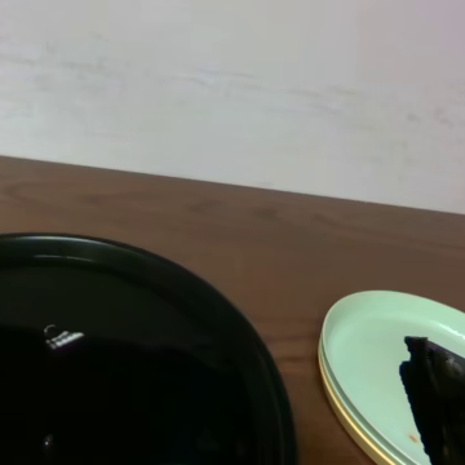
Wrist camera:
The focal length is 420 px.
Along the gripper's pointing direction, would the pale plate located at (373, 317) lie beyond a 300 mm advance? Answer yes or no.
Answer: no
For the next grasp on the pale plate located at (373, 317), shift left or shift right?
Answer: right
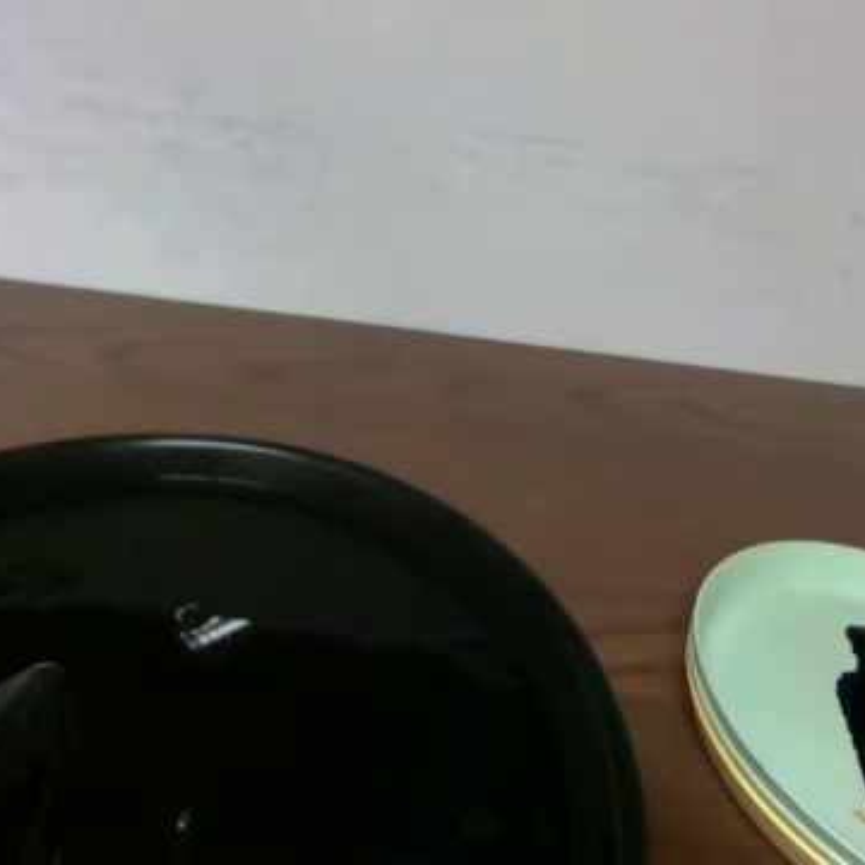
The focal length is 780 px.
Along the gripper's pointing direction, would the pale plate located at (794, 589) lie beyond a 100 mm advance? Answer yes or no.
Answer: yes
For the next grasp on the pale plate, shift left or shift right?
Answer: right
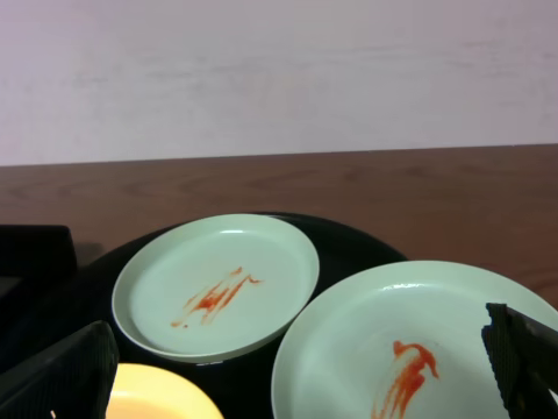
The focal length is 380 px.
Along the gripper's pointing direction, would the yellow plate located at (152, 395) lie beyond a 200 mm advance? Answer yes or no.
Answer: no
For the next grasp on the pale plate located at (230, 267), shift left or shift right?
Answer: left
